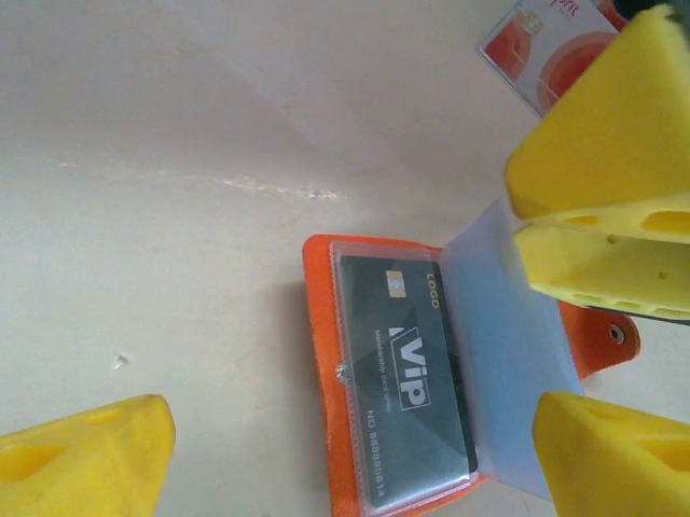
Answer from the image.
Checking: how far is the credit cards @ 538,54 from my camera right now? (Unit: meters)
around 0.253m

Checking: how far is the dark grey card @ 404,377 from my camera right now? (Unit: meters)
around 0.150m

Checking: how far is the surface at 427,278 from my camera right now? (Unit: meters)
around 0.169m

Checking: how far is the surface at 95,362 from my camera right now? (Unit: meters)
around 0.140m

